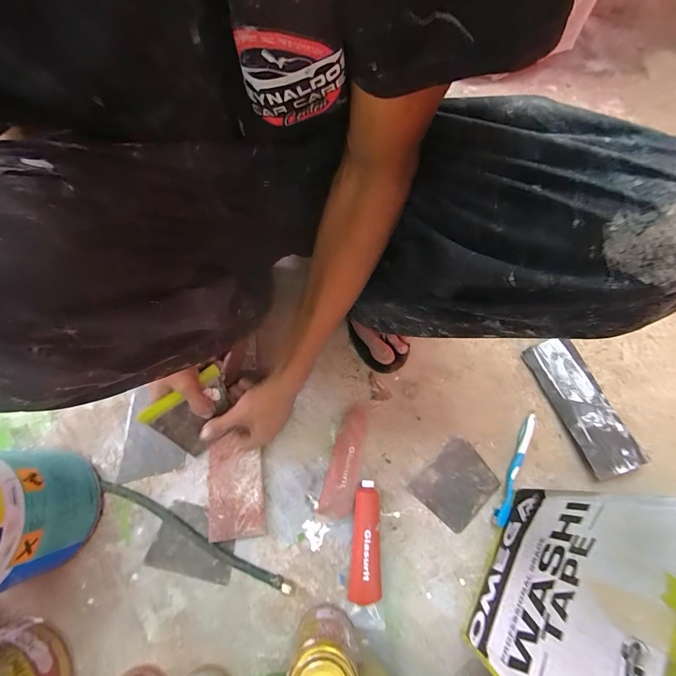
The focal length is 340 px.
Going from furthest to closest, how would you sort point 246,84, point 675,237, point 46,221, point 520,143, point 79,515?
point 79,515 → point 520,143 → point 246,84 → point 675,237 → point 46,221

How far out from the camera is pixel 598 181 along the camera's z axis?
20.5 centimetres

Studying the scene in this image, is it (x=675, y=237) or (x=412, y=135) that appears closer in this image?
(x=675, y=237)

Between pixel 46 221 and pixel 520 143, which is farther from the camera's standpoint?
pixel 520 143

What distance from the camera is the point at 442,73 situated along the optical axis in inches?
7.86

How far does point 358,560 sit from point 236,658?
190 mm

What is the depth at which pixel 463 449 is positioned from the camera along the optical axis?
542 mm

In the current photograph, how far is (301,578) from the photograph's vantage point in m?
0.465

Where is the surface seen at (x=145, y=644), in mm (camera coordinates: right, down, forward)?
(-246, 392, 432)

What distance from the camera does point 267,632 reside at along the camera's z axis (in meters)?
0.437

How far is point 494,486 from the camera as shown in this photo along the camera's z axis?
20.46 inches

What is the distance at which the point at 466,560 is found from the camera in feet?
1.574

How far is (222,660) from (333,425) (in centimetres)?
32.4

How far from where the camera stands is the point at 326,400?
566 millimetres

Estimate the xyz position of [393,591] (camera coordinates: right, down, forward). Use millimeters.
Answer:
(76, 347, 463)

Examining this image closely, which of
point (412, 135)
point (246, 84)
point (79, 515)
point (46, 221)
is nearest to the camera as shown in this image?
point (46, 221)

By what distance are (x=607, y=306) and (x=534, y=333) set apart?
8.5 centimetres

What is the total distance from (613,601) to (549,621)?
2.89 inches

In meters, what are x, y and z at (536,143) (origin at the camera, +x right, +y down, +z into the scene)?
(0.137, -0.134, 0.233)

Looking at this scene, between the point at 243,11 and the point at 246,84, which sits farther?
the point at 246,84

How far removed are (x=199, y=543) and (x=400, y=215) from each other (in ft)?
1.637

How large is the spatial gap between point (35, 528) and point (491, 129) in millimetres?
597

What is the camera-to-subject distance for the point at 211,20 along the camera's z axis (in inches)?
7.25
